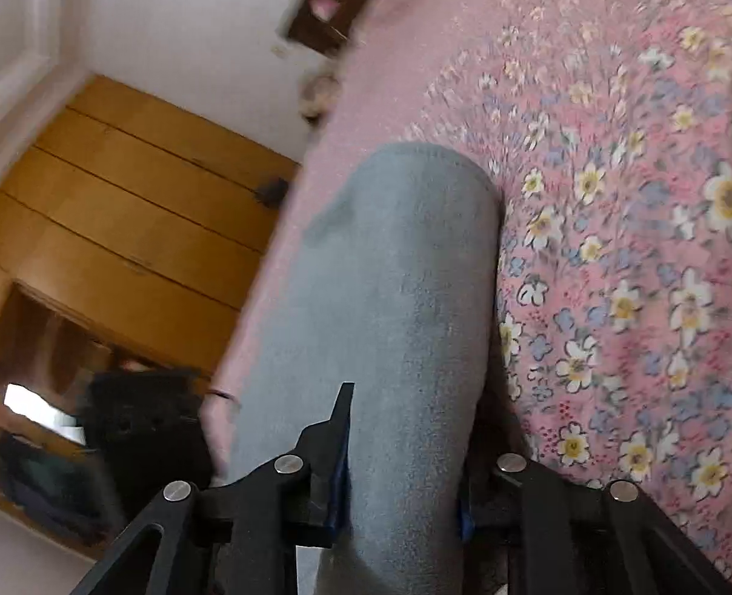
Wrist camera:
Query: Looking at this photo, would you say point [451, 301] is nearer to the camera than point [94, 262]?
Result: yep
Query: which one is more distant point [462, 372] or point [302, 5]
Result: point [302, 5]
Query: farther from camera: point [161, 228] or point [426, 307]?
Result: point [161, 228]
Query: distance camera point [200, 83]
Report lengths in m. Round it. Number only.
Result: 2.3
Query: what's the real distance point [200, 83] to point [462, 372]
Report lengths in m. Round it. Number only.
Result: 3.0
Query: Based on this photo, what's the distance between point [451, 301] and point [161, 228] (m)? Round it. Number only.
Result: 2.5
